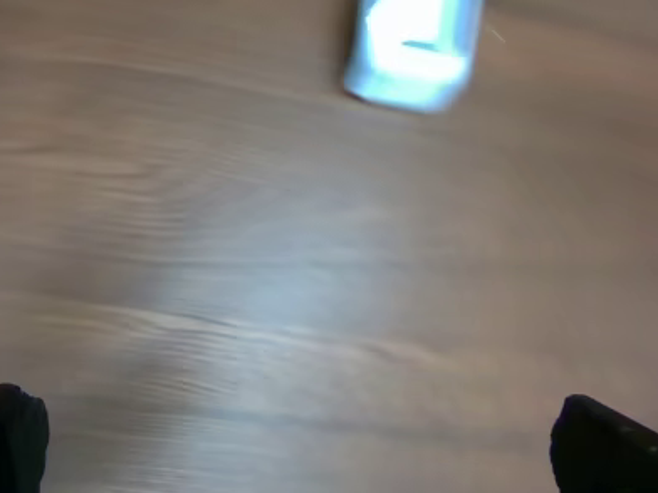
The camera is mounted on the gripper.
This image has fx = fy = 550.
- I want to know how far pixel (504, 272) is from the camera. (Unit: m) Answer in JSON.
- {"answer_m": 0.541}
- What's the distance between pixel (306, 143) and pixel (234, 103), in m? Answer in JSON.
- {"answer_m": 0.076}
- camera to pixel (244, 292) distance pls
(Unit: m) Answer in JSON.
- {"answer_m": 0.465}
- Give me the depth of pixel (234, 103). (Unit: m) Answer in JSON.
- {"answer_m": 0.490}
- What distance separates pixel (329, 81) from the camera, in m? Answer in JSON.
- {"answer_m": 0.521}
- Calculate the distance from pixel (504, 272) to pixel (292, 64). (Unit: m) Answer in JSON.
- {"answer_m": 0.286}
